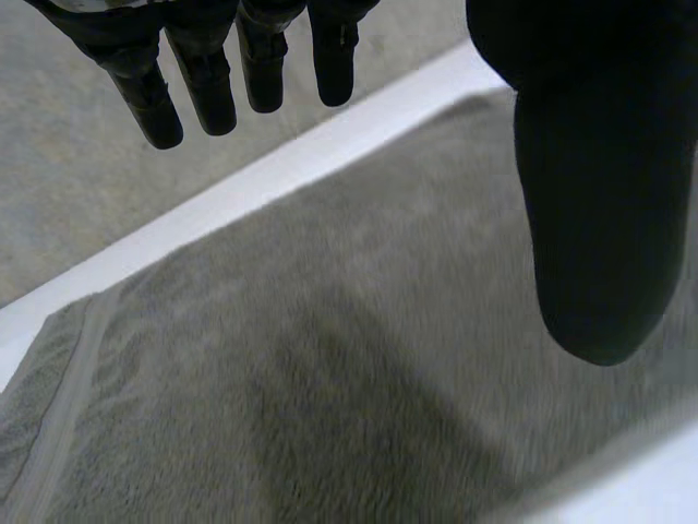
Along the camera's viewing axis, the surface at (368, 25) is 715 mm out.
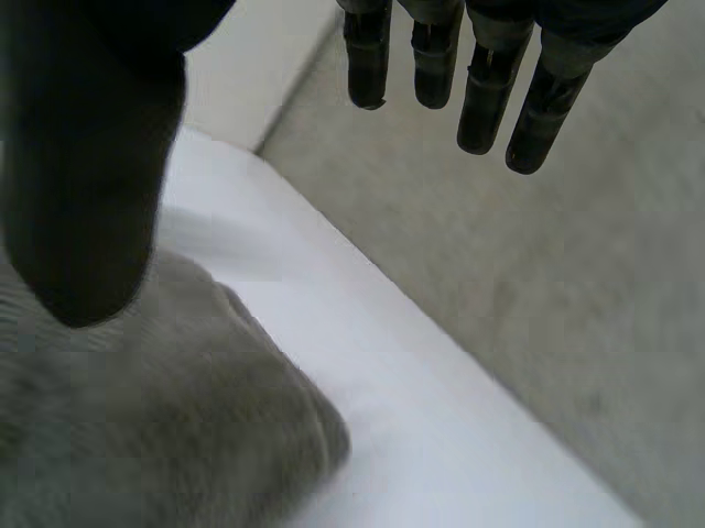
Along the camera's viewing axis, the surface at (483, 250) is 667 mm out.
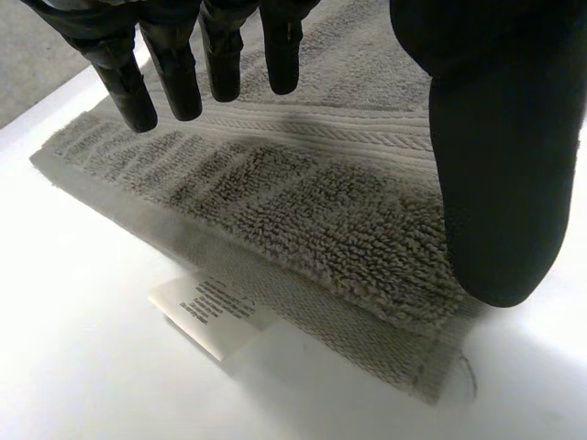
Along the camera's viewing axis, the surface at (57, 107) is 526 mm out.
